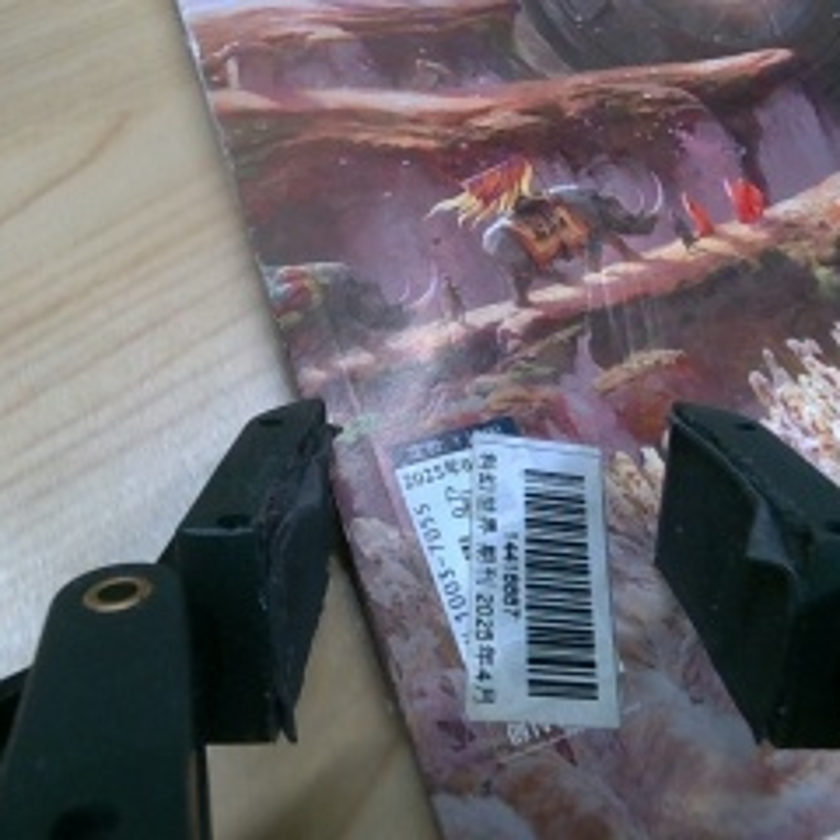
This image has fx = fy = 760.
Taking its longest dimension, the white barcode sticker at <523, 579> measures about 3.7 centimeters.
Measured across, the white barcode sticker at <523, 579> comes to 1.7 centimeters.
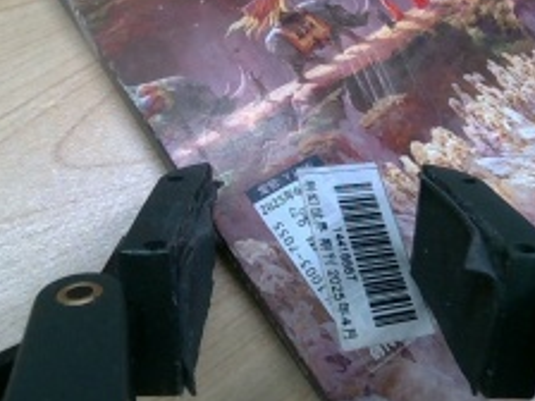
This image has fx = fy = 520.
Taking its longest dimension, the barcode sticker at <371, 254> measures about 3.5 centimeters.
